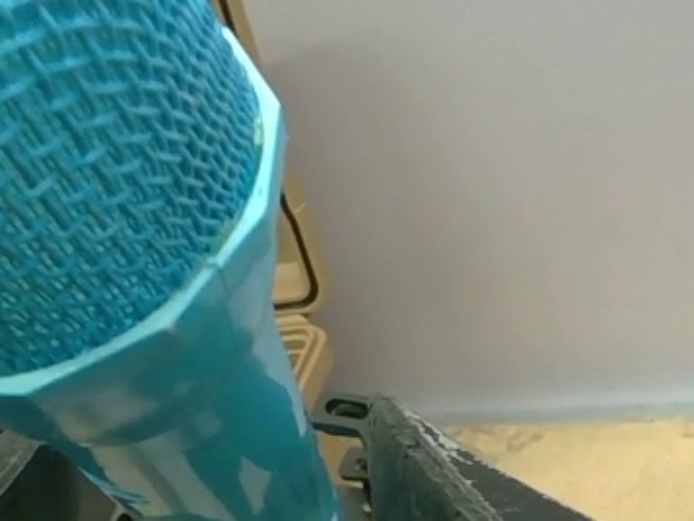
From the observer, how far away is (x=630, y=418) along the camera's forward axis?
0.647 m

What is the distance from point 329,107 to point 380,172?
59 mm

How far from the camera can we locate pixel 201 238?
0.087m

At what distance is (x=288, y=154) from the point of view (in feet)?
2.064

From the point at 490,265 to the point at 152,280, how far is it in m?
0.568

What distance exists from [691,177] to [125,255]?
54.4 cm

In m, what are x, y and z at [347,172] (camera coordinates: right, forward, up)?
(-0.003, 0.625, 0.063)

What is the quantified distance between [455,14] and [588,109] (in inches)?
4.02

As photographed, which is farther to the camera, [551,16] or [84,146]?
[551,16]

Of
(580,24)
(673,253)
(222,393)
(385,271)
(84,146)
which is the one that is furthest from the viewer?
(385,271)

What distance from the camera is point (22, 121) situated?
0.068m

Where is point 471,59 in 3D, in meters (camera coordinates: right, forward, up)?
(0.076, 0.561, 0.127)

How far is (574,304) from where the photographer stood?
63.8 cm

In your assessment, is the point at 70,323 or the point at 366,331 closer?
the point at 70,323

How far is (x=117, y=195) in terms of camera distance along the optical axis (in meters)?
0.077

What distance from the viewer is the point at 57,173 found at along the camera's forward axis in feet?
0.237

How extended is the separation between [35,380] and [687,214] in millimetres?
560

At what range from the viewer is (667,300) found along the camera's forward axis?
2.032ft

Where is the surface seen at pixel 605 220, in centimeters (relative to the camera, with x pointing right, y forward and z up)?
(16.9, 59.8, 2.6)

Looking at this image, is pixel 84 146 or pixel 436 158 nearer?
pixel 84 146

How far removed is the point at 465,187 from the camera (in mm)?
609

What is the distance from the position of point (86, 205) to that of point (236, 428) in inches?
1.87

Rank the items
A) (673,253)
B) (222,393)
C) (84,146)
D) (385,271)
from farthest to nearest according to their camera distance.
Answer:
(385,271)
(673,253)
(222,393)
(84,146)
